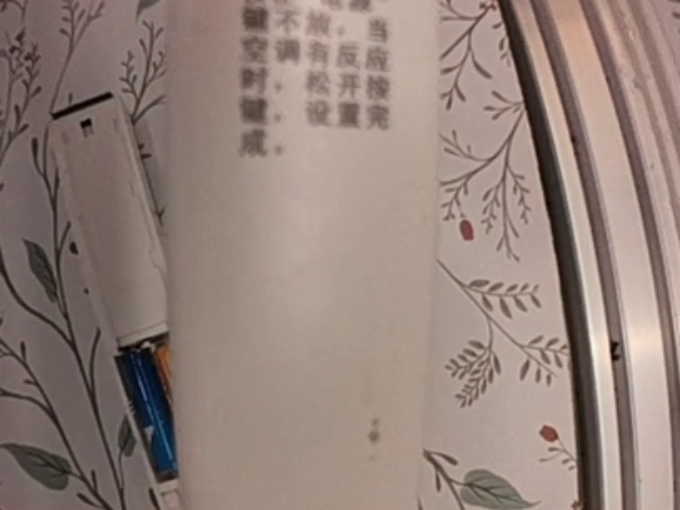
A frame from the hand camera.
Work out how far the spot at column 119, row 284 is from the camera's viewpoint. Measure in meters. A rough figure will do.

0.18

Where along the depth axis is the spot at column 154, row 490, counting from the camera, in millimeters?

189

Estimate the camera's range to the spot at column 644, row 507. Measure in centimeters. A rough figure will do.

21

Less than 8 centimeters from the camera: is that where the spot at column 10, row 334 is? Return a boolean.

False

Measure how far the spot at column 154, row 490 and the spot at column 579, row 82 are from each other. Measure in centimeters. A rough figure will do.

25

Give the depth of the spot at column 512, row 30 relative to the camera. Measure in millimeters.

244

